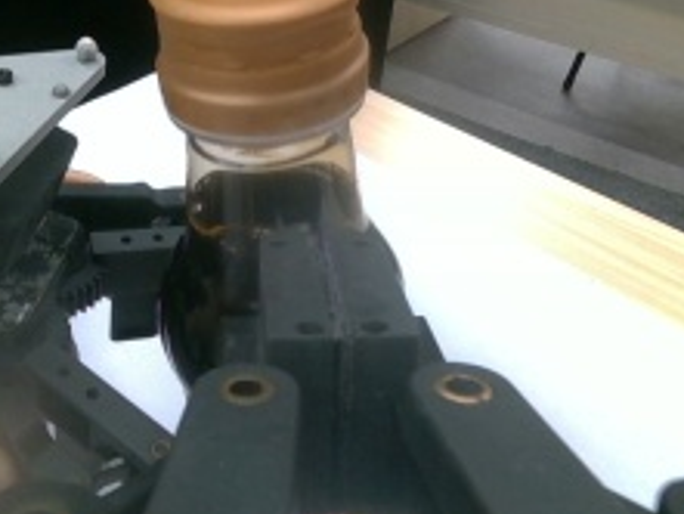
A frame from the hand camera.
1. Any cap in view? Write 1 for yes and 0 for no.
1
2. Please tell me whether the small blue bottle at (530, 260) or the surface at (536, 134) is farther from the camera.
I can't find the small blue bottle in this picture.
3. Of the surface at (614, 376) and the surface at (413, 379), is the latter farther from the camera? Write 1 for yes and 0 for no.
0
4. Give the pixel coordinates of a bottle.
(267, 159)
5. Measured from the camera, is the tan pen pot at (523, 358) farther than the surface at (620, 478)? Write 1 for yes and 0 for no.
The camera can't see the tan pen pot from here.
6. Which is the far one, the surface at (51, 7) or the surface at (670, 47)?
The surface at (670, 47).
